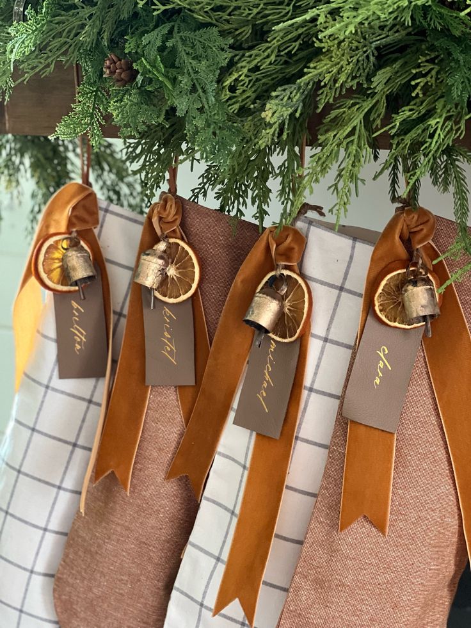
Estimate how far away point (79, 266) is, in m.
0.726
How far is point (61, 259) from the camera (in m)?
0.742
